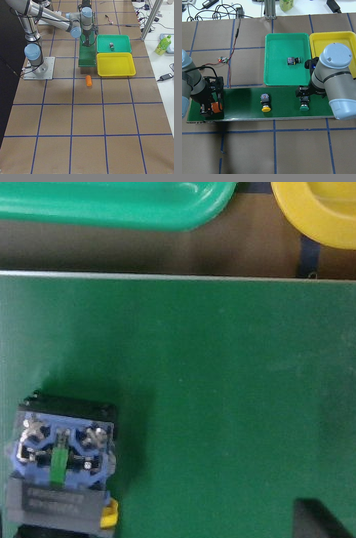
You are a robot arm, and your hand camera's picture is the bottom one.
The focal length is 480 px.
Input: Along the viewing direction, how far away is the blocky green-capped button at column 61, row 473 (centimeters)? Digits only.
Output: 15.3
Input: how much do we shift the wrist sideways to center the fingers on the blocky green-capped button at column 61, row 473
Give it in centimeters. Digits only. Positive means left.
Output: +2.7
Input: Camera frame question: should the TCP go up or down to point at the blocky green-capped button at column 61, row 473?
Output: up
